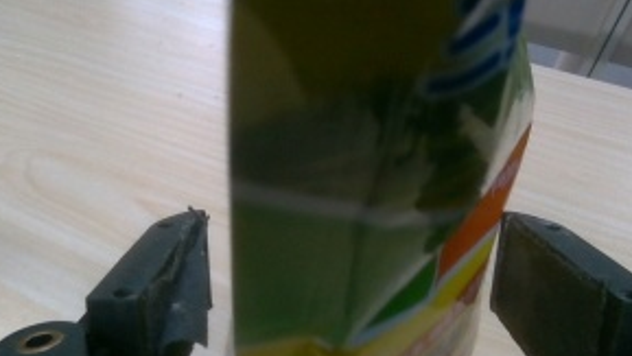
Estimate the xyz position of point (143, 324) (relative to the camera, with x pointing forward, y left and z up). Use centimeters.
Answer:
(6.6, 2.4, -2.1)

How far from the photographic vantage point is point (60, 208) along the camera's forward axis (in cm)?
22.6

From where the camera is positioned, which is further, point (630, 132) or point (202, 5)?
point (202, 5)

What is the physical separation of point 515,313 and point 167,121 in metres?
0.254

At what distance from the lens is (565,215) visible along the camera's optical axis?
270 mm

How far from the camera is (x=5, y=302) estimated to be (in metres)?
0.180

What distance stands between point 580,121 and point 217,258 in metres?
0.302

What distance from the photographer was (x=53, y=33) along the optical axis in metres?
0.386

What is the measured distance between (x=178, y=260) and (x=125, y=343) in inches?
0.73

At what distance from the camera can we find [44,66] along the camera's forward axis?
340mm

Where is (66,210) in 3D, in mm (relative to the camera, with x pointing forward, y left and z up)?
(226, 120, -16)

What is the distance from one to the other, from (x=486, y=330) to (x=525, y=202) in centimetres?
10.8

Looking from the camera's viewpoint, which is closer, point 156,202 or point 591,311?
point 591,311

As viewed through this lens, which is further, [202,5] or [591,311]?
[202,5]

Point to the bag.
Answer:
(370, 199)

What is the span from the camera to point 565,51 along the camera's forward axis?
157.6 cm

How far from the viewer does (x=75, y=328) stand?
64mm

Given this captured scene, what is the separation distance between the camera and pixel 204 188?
0.251 metres
